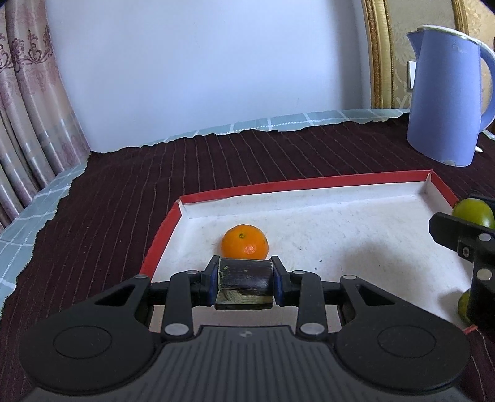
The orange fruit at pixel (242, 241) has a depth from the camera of 7.5 inches.
